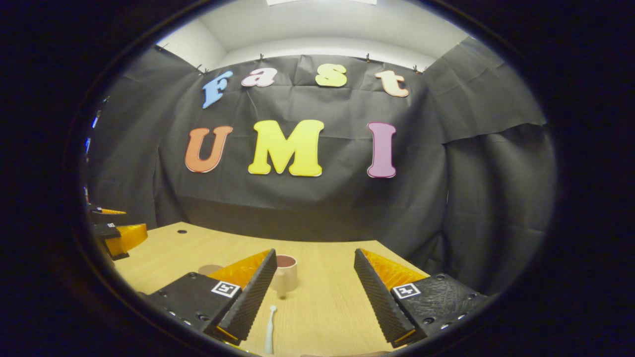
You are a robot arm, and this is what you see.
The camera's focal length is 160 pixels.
1. Estimate the depth separation of the spot at (405, 215) relative to the spot at (310, 294). Reply in plain English.
The spot at (405, 215) sits deeper in the scene than the spot at (310, 294), by 39.7 centimetres.
2. i need the depth for the spot at (358, 87)
Reply in plain English.
The camera depth at the spot at (358, 87) is 78.5 centimetres.
3. Please report the distance between the lens and the spot at (414, 209). Reply in plain English.
From the viewpoint of this photo, the spot at (414, 209) is 71.1 centimetres away.
4. Estimate the distance between the camera and the spot at (323, 150). Reply in plain English.
The camera sees the spot at (323, 150) at a depth of 73.4 centimetres.
5. How far from the camera would you say the spot at (249, 153) is? Reply in plain English.
The spot at (249, 153) sits 71.3 centimetres from the camera.
